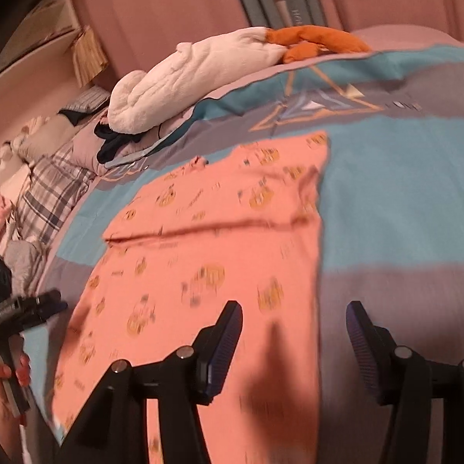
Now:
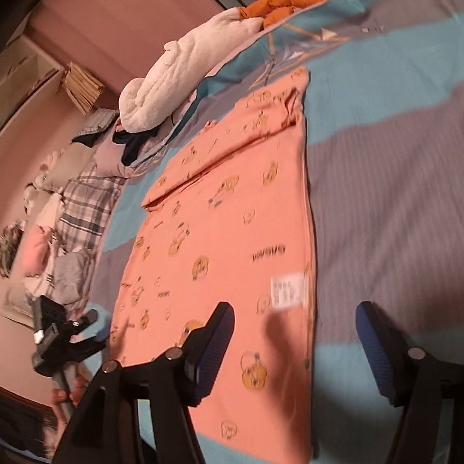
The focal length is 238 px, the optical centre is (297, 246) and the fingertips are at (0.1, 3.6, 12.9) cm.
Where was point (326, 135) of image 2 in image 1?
[348, 263]
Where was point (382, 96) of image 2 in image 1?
[420, 220]
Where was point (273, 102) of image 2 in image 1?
[283, 175]
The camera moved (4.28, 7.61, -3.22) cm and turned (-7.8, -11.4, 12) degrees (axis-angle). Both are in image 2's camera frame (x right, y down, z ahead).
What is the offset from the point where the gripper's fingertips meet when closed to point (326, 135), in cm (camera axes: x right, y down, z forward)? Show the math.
Match in image 1: (348, 263)
Lens distortion: too large to triangulate
Estimated depth ≈ 18.7 cm
Right of the camera ≈ 2.5 cm
Down from the camera ≈ -9.5 cm
Offset = (right, down, depth) - fingertips = (2.5, -9.5, 18.7) - (0.1, 3.6, 12.9) = (2.4, -13.1, 5.8) cm
Between the fingers? no
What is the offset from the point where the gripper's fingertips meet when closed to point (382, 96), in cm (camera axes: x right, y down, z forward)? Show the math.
Match in image 1: (420, 220)
Lens distortion: noticeable, but triangulation still works here
Corrected for the turn = (420, 220) rotated by (7.8, 11.4, -12) degrees = (480, 145)
Shift in x = 480 - 382 = 98 px
Pixels from centre = 480 - 297 = 183 px
Depth = (focal length × move right - pixels from centre × move ahead) / shift = (238 × 4.28 - 183 × (-3.22)) / 98 = (1018.64 - (-589.26)) / 98 = 1607.9 / 98 = 16.4 cm
Right of the camera ≈ 7.3 cm
Down from the camera ≈ -12.9 cm
Offset = (right, down, depth) - fingertips = (7.3, -12.9, 16.4) - (0.1, 3.6, 12.9) = (7.2, -16.5, 3.5) cm
Between the fingers? no
